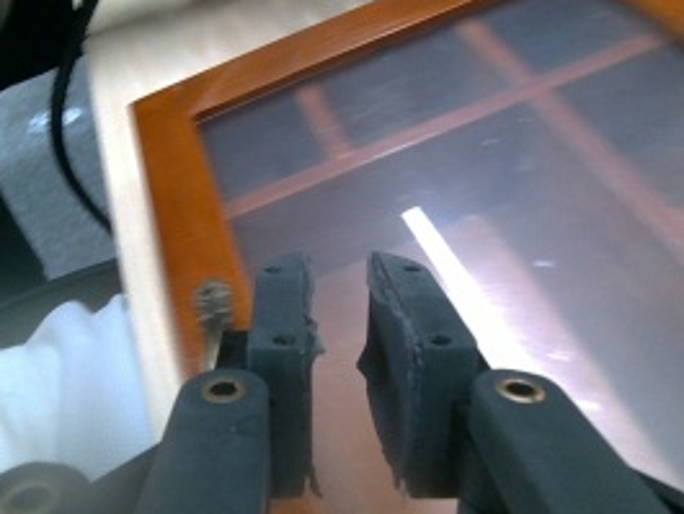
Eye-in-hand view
spatial distance the spot at pixel (618, 401) to the spot at pixel (132, 96) (cm)	28.6
depth to the spot at pixel (618, 401) (cm)	17.3
front-most of the spot at pixel (357, 60), the spot at pixel (132, 96)	spot at pixel (357, 60)
distance camera to the spot at pixel (344, 3) (cm)	33.4
the spot at pixel (163, 393) observed depth (cm)	20.9
real distance the spot at pixel (120, 391) to the spot at pixel (163, 393) (cm)	8.7
viewer distance to the spot at pixel (120, 391) (cm)	28.0
